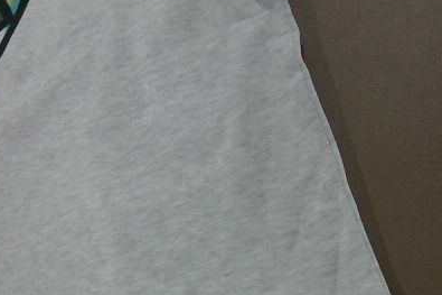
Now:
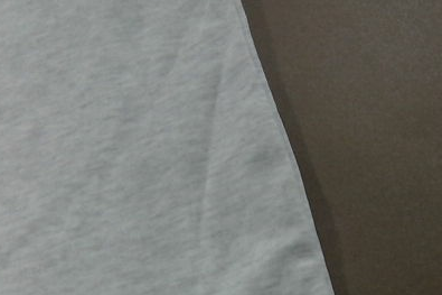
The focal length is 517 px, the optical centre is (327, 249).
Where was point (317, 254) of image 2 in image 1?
out of view
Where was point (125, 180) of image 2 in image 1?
out of view
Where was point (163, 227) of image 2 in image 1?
out of view
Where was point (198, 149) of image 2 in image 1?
out of view
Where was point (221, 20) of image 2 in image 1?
[333, 203]
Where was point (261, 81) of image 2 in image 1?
[374, 266]
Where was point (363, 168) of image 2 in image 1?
out of view
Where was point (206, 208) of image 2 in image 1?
out of view
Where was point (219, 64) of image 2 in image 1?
[337, 244]
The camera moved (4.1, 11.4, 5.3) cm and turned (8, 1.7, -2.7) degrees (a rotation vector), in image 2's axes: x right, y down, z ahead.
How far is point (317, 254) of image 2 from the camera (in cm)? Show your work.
Match in image 1: out of view, so can't triangulate
Estimated depth: about 18.3 cm
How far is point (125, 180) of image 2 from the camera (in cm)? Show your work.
Match in image 1: out of view, so can't triangulate
Estimated depth: about 21.1 cm
